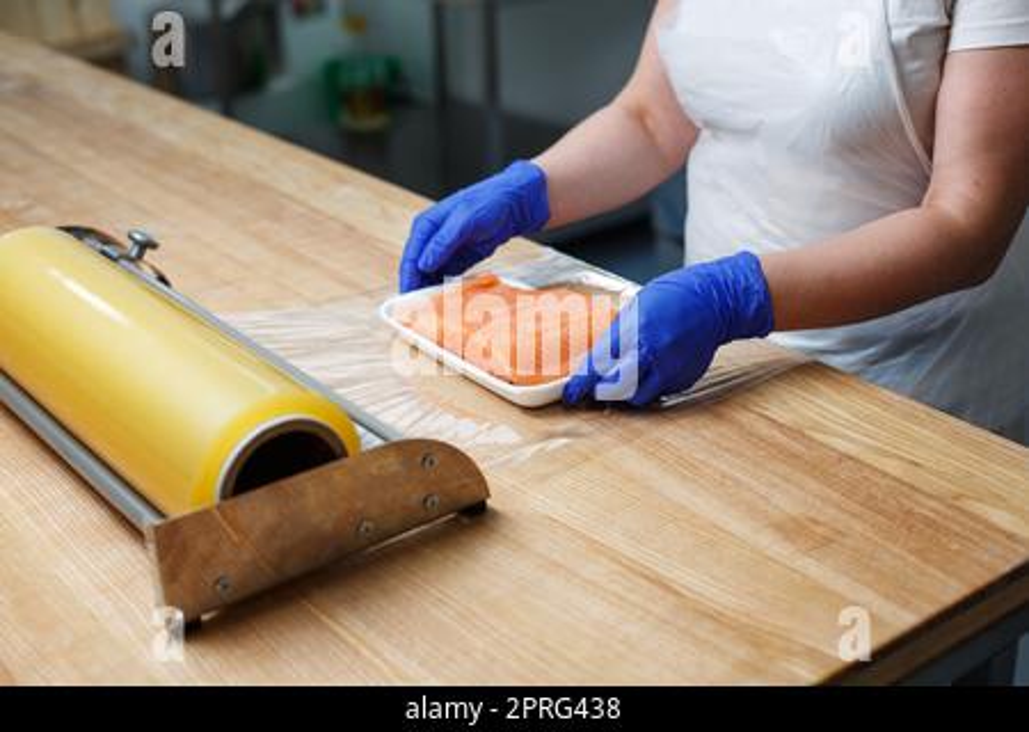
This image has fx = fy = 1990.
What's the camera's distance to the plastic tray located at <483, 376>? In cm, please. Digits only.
163
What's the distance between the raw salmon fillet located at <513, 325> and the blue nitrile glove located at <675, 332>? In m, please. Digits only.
0.14
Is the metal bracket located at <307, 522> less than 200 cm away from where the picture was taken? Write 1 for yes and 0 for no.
1
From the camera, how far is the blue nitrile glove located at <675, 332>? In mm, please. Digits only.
1587
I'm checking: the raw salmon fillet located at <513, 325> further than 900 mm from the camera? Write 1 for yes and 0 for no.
1
